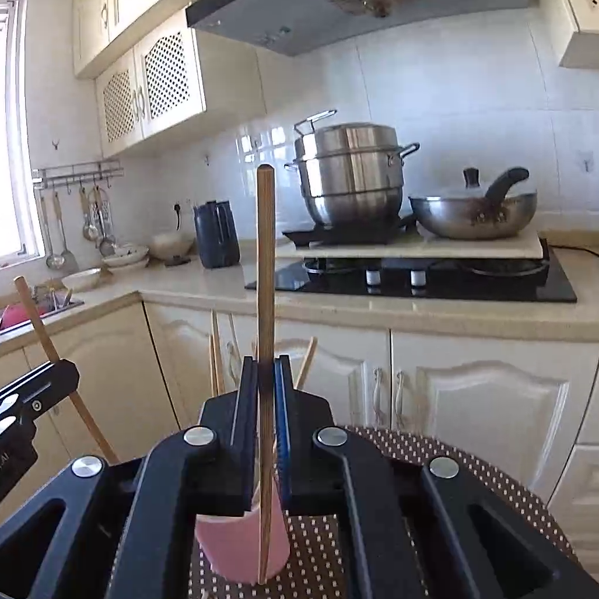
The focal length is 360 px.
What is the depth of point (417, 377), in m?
0.623
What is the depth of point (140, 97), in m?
1.274
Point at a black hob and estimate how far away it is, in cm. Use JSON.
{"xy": [530, 281], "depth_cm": 59.8}
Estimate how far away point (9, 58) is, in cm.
115.4
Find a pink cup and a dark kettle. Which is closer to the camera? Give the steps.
Pink cup: at (228, 542), depth ≈ 22.6 cm
Dark kettle: at (216, 233), depth ≈ 123.2 cm
Depths: 22.6 < 123.2
Closer to the camera: pink cup
